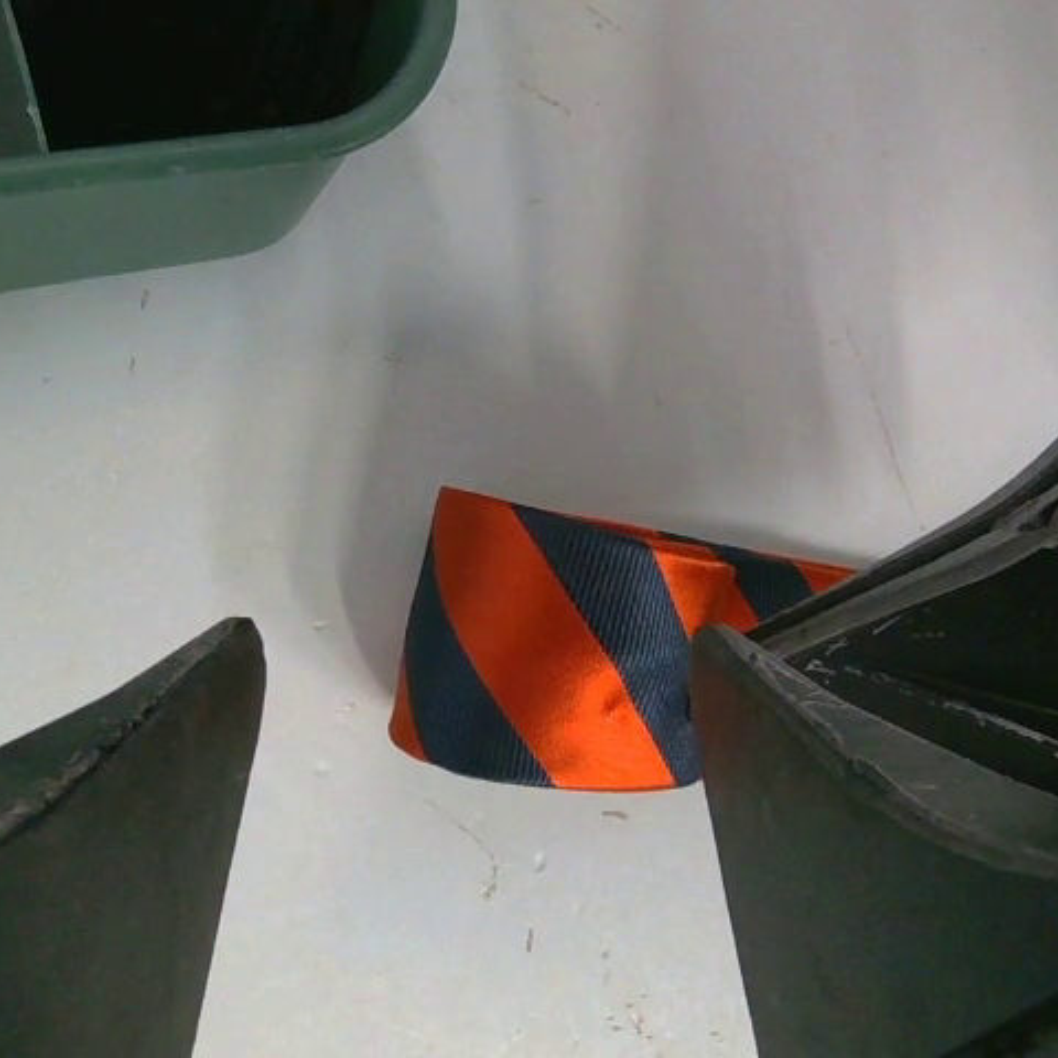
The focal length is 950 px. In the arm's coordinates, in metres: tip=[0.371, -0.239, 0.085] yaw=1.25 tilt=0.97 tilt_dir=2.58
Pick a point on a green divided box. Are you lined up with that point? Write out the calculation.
Green divided box: pixel (168, 148)
Spot straight below the gripper: (365, 620)
Gap right in the picture ~ -0.046 m
Gap up in the picture ~ 0.070 m
Picture right, in the arm's axes = (cos(yaw), sin(yaw)) = (cos(1.25), sin(1.25)) = (0.315, 0.949)
Picture up, in the arm's axes = (-sin(yaw), cos(yaw)) = (-0.949, 0.315)
Move = gap right * picture right + gap up * picture up = -0.046 * (0.315, 0.949) + 0.070 * (-0.949, 0.315) = (-0.081, -0.022) m
Target = tip + move = (0.371, -0.239) + (-0.081, -0.022) = (0.290, -0.261) m
Distance to move = sqrt((-0.081)**2 + (-0.022)**2) = 0.084 m
Lined up (within 0.02 m)? 0.084 >= 0.02, so no
